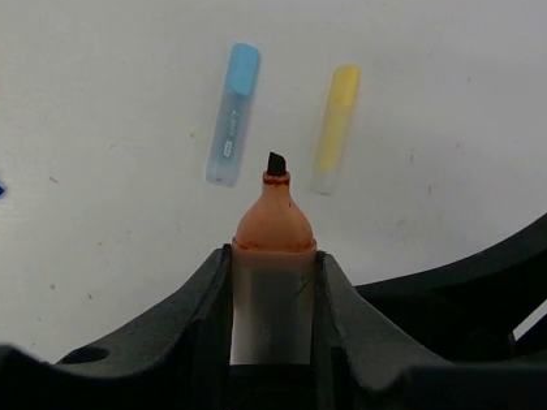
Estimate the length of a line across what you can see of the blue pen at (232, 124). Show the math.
Actual span ≈ 11.6 cm
Opposite edges: (220, 182), (249, 46)
Apparent span = √((249 − 220)² + (182 − 46)²) = 139 px
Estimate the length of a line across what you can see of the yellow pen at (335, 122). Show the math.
Actual span ≈ 11.9 cm
Opposite edges: (320, 193), (349, 65)
Apparent span = √((349 − 320)² + (193 − 65)²) = 131 px
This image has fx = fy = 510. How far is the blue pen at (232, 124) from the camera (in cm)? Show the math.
Depth = focal length × actual span / apparent span = 510 × 11.6 / 139 = 42.6 cm
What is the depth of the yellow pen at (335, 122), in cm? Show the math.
Depth = focal length × actual span / apparent span = 510 × 11.9 / 131 = 46.3 cm
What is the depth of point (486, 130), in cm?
54.4
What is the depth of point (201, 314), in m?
0.10
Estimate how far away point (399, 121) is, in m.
0.50
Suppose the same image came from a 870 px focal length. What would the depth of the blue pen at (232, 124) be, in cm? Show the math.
Depth = focal length × actual span / apparent span = 870 × 11.6 / 139 = 72.6 cm
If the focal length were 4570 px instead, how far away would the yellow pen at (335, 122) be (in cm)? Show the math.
Depth = focal length × actual span / apparent span = 4570 × 11.9 / 131 = 415.1 cm
